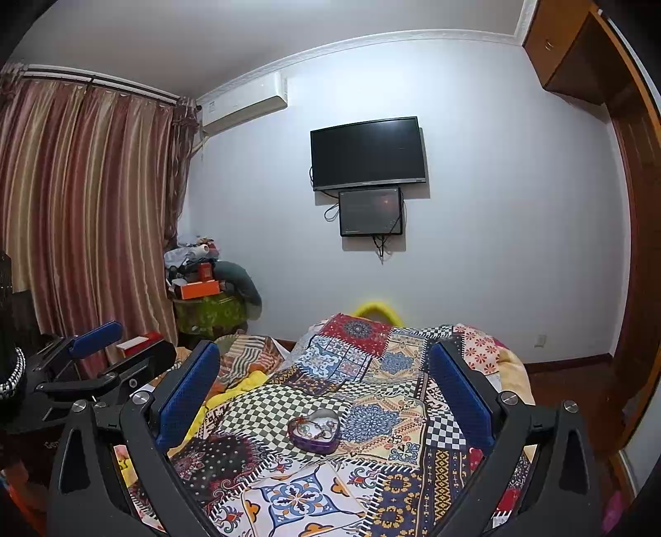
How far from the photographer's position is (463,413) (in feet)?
0.244

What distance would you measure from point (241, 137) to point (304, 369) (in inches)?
76.50

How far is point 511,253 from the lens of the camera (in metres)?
1.262

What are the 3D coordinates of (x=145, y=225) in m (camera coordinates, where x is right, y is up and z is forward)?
(-1.412, 0.380, 1.667)

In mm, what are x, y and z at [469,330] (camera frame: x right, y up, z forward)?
(545, -213, 817)

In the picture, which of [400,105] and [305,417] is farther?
[400,105]

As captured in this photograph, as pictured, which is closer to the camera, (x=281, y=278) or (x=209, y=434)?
(x=209, y=434)

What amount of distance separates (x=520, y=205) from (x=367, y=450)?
5.249 ft

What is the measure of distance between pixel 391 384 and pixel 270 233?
1522mm

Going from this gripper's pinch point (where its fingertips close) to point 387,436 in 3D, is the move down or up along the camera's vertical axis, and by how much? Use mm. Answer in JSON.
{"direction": "down", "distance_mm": 251}

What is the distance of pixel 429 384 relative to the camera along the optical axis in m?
0.594

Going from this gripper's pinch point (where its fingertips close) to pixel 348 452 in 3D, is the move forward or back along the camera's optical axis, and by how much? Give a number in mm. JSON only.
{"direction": "forward", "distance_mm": 218}

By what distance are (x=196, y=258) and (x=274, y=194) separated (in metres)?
0.753

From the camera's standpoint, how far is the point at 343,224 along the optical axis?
158.1 centimetres

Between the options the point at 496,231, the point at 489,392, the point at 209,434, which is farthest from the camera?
the point at 496,231

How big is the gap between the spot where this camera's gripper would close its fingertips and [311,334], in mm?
808

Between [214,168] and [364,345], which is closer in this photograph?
[364,345]

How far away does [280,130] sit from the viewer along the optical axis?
172.7 cm

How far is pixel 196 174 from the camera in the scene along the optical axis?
6.914 ft

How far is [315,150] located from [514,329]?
1.810 m

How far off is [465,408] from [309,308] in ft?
5.888

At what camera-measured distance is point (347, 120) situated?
5.008ft

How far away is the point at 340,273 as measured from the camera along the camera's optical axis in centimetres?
172.3

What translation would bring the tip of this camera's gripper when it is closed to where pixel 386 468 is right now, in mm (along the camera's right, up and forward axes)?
(101, -269, 175)

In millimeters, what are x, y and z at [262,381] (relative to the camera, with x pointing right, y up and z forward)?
(-194, -355, 766)

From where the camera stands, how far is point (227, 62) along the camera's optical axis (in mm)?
1477

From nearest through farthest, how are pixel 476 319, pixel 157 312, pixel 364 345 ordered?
pixel 364 345 → pixel 476 319 → pixel 157 312
